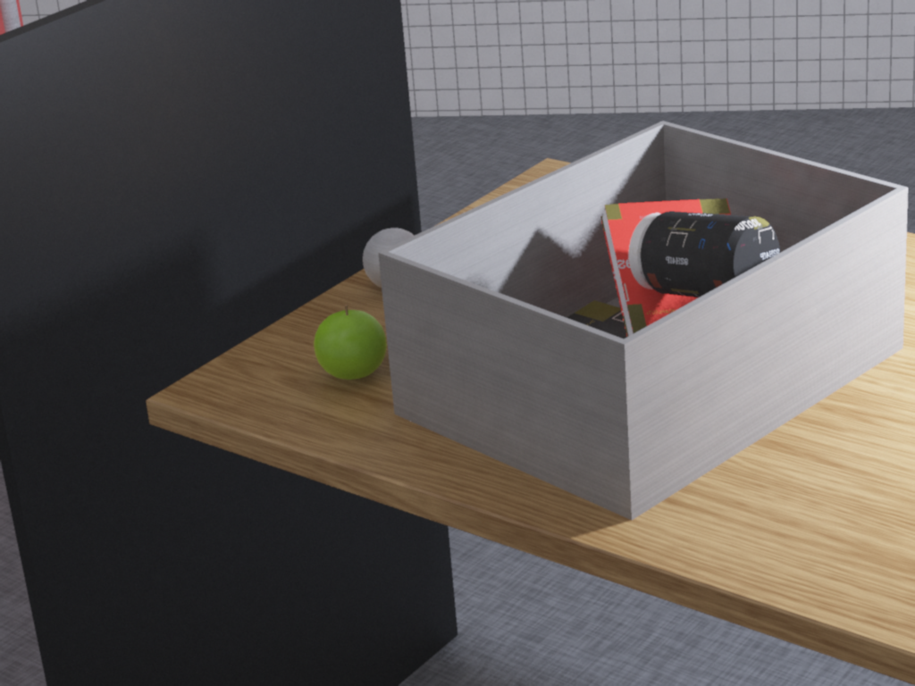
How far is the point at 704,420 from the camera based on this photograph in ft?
5.807

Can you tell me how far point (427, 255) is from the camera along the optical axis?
74.53 inches

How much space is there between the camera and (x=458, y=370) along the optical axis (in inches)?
72.19

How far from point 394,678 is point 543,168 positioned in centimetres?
82.3

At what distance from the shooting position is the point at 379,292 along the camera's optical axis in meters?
2.174

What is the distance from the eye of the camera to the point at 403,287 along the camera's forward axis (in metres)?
1.847

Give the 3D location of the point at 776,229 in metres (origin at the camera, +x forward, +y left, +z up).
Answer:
(2.027, -0.320, 0.114)

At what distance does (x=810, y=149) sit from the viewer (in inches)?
177.89

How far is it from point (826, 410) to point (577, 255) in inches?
12.50

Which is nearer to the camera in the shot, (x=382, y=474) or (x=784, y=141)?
(x=382, y=474)

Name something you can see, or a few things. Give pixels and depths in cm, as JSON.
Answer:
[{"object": "jar", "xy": [697, 250], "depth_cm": 183.2}]

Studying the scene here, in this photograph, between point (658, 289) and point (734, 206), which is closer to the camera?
point (658, 289)

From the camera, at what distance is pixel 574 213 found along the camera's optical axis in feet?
6.648

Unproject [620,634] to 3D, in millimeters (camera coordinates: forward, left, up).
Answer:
(2944, -237, -424)

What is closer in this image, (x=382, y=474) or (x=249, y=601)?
(x=382, y=474)

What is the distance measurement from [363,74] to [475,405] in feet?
2.579

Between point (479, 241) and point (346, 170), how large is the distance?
615 millimetres

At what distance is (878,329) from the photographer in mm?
1933
